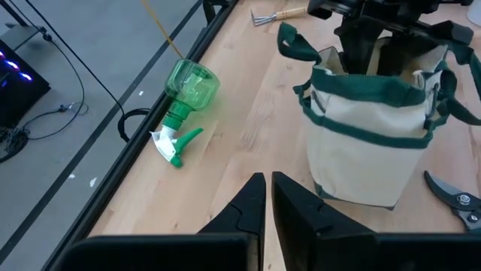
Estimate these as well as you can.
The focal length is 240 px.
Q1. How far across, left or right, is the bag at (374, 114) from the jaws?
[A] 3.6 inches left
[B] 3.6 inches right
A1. B

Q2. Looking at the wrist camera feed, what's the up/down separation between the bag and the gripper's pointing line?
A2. 0.4 inches up.

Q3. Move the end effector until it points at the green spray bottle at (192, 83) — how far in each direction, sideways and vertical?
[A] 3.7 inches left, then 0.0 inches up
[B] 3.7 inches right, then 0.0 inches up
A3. A

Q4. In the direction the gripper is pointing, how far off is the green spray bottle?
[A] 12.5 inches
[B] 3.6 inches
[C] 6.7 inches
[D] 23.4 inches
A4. A

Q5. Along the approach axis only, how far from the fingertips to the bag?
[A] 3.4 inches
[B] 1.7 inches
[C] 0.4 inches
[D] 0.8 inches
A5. A

